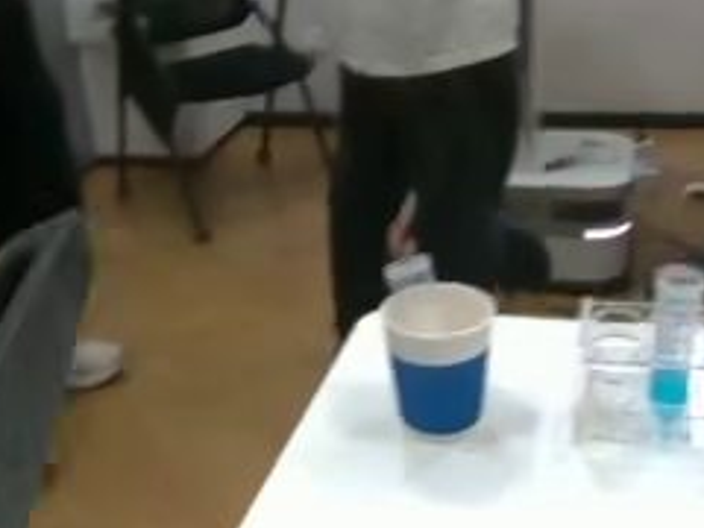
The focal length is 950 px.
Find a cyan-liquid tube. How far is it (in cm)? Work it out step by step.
Position in the image: (682, 286)
Endpoints: (677, 409), (682, 265)
Size in the image = sqrt((682 - 677)^2 + (409 - 265)^2) = 144 px
Physical size: about 9.8 cm
Distance from the camera = focal length * physical size / size in the image = 950 * 9.8 / 144 = 64.7 cm
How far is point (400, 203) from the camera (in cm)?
185.0
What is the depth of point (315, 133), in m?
3.590
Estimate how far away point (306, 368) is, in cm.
212.2
